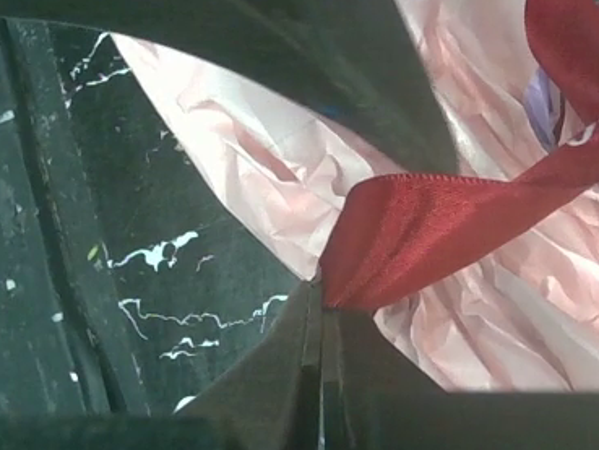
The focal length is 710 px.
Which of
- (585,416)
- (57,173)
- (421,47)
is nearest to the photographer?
(585,416)

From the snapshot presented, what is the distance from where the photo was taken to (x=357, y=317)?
117 mm

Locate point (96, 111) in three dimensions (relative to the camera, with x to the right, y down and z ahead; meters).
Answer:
(-0.088, -0.050, 0.309)

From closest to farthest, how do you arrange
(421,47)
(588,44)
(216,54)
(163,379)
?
1. (216,54)
2. (588,44)
3. (421,47)
4. (163,379)

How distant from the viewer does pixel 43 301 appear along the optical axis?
31.9cm

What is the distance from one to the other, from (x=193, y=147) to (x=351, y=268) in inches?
4.40

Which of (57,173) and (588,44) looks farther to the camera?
(57,173)

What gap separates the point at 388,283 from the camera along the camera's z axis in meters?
0.125

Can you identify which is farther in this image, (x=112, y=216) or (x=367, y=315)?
(x=112, y=216)

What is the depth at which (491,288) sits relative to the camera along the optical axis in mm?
200

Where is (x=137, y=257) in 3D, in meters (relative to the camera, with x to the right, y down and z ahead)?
(-0.068, 0.013, 0.300)

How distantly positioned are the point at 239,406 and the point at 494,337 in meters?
0.134

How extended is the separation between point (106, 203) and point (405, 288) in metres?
0.207

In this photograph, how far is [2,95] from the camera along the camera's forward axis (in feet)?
1.085

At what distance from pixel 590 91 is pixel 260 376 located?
0.401 feet

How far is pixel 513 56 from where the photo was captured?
190 millimetres

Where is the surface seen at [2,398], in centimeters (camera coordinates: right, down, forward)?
(-13.4, 7.8, 32.6)

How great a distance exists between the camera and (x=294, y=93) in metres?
0.120

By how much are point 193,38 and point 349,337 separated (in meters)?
0.050

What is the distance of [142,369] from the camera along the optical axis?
298 mm

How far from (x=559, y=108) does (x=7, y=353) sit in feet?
0.859

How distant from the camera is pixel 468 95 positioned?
0.196m

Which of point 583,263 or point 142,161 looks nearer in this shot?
point 583,263
